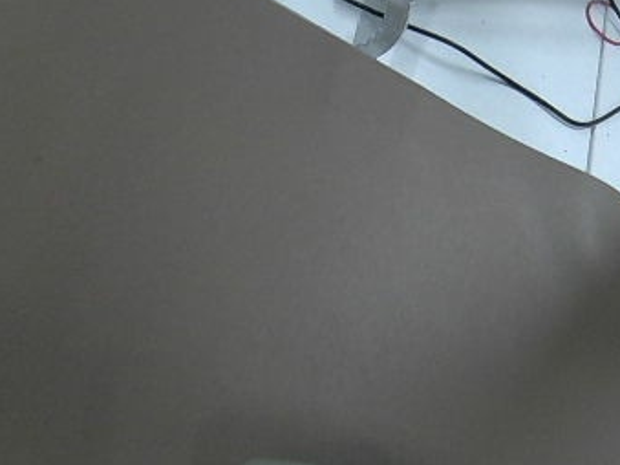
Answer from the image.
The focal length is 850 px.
- Would you say the spot at pixel [522, 41] or the spot at pixel [79, 151] is farther from the camera?
- The spot at pixel [522, 41]
- Camera-to-spot at pixel [480, 295] range?
- Around 0.327 m
- How far back from the lens is the spot at pixel [10, 2]?
- Around 0.296 m
- Tell me how far into the scene the spot at pixel [185, 312] sits, measured from the camera.
- Around 0.272 m
- How far is the spot at pixel [542, 304] from me, looking through this camera?
- Around 0.339 m
- Find the distance between the spot at pixel [200, 434] and the camera.
- Around 0.256 m
